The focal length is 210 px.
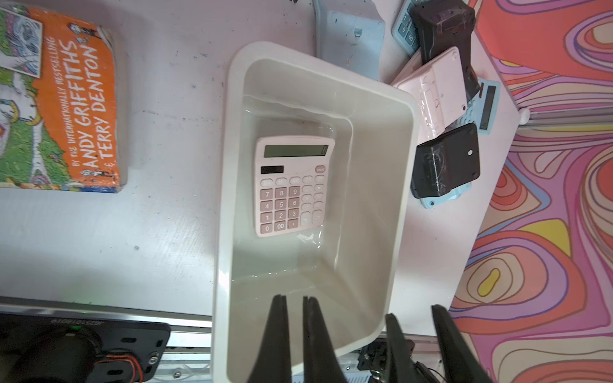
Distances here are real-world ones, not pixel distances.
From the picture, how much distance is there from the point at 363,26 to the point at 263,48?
24.0 centimetres

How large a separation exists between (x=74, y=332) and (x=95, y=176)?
0.177 m

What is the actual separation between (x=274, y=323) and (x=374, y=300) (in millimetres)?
252

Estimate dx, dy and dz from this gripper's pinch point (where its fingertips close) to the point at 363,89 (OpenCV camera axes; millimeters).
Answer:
(54, -140, 113)

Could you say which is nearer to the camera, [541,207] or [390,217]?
[390,217]

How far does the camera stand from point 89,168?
0.639 ft

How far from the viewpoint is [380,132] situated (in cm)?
29.5

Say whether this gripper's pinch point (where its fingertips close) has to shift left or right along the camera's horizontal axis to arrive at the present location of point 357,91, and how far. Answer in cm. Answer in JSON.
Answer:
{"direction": "right", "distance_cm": 4.9}

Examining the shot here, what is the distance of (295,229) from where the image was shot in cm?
34.8

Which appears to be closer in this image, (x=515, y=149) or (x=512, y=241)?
(x=512, y=241)

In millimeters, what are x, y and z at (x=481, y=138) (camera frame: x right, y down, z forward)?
(477, -130, 590)

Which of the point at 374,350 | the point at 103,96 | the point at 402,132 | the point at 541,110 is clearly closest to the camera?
the point at 103,96

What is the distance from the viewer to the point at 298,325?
0.075m

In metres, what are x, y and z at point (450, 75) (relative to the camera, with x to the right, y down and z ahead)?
(0.255, -0.188, 0.382)

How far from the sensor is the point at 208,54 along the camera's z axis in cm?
26.4

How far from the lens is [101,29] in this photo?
171 millimetres

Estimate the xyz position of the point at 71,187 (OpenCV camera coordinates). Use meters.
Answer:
(-0.217, -0.001, 0.197)

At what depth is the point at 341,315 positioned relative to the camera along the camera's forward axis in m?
0.299

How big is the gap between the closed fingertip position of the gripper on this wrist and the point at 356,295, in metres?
0.256

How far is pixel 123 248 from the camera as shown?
25.7 cm

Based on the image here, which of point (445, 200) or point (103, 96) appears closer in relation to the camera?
point (103, 96)

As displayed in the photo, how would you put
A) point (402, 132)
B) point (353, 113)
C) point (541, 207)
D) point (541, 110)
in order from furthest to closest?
1. point (541, 110)
2. point (541, 207)
3. point (353, 113)
4. point (402, 132)

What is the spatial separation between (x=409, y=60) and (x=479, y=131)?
27.1cm

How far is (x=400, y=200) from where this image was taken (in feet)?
0.859

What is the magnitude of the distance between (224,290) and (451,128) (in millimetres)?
560

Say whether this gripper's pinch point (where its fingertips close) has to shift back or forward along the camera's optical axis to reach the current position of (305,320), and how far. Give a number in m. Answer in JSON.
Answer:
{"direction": "back", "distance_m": 0.017}
